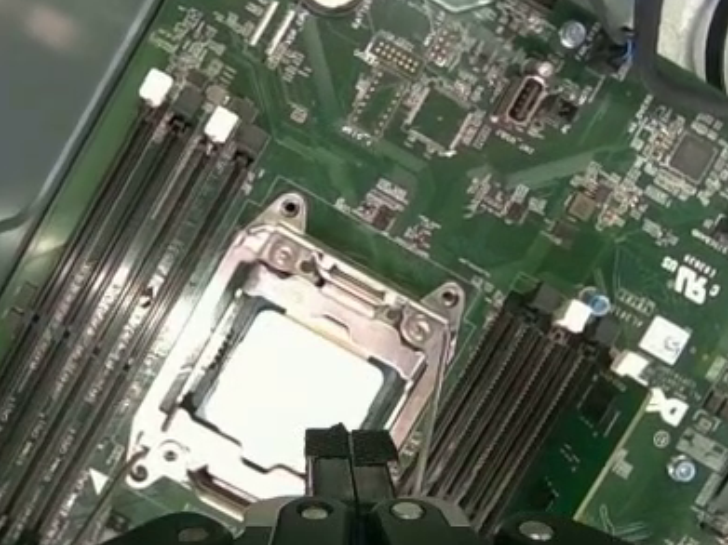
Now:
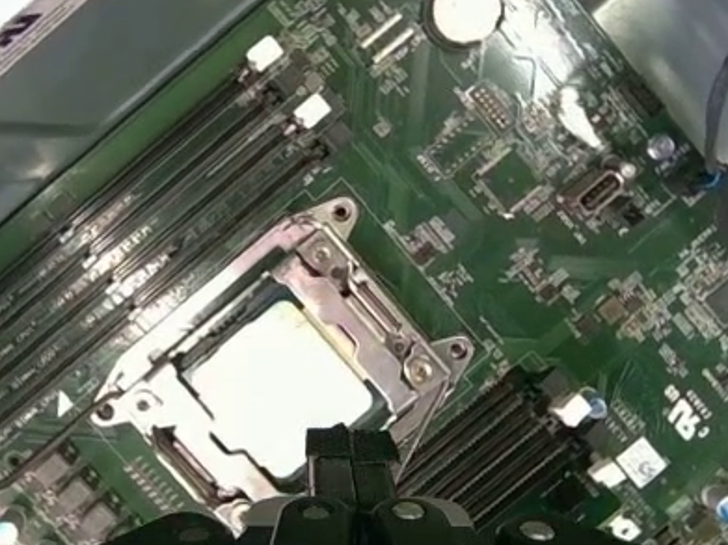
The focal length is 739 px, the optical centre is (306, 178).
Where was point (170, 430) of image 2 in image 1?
[204, 470]
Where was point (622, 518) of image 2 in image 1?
[665, 398]
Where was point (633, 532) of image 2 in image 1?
[681, 410]
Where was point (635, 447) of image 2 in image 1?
[654, 327]
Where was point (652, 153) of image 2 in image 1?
[566, 43]
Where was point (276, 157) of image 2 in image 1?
[209, 178]
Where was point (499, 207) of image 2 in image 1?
[439, 148]
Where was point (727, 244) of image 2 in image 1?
[671, 104]
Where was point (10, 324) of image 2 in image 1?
[19, 424]
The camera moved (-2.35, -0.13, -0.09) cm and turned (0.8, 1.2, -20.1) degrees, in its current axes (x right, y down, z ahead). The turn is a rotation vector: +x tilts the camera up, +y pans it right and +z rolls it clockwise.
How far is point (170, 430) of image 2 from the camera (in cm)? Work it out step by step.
In image 1: (204, 470)
Lens distortion: small
With the camera's turn undone = (204, 470) rotated by (-0.8, -1.2, 20.1) degrees = (91, 427)
Shift in x = 91 - 170 = -79 px
Pixels from centre = 91 - 306 = -215 px
Depth = (focal length · move right - pixels from centre · move ahead) / shift = (739 · (-2.35) - (-215) · (-0.09)) / (-79) = (-1736.65 - 19.35) / (-79) = -1756 / (-79) = 22.2 cm
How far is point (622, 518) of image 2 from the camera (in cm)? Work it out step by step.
In image 1: (665, 398)
Lens distortion: small
With the camera's turn undone = (665, 398) rotated by (-0.8, -1.2, 20.1) degrees = (550, 514)
Shift in x = 550 - 622 = -72 px
Pixels from centre = 550 - 306 = 244 px
Depth = (focal length · move right - pixels from centre · move ahead) / shift = (739 · (-2.35) - 244 · (-0.09)) / (-72) = (-1736.65 - (-21.96)) / (-72) = -1714.69 / (-72) = 23.8 cm
